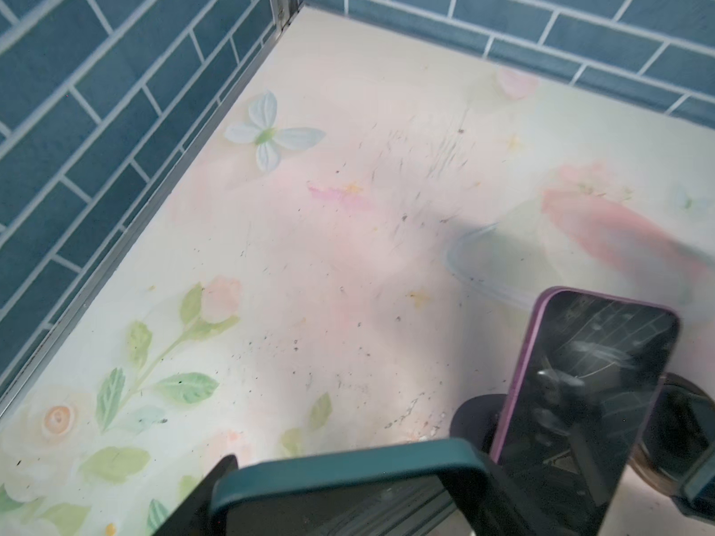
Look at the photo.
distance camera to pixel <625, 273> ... 31 centimeters
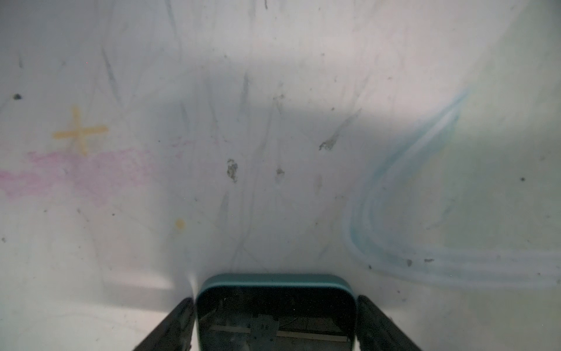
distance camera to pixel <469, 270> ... 9 centimeters
